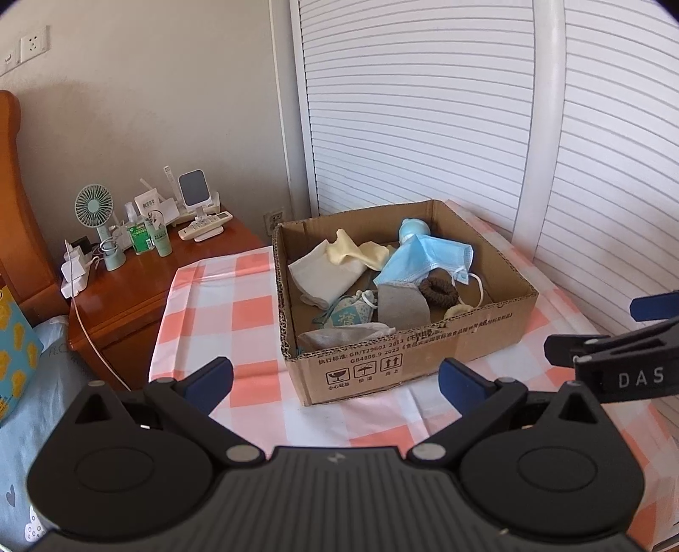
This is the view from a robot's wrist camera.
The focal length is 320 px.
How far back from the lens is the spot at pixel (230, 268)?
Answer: 486 millimeters
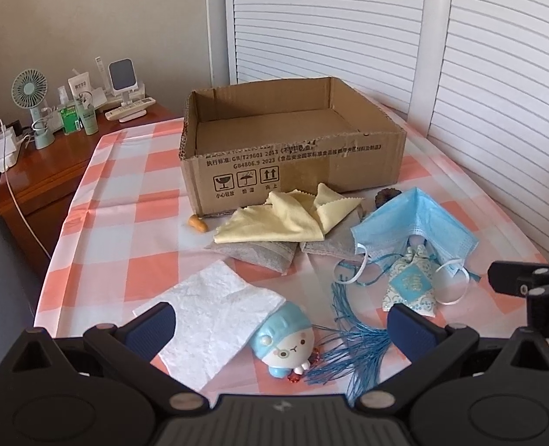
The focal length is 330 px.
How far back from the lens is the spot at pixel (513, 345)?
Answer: 69 millimeters
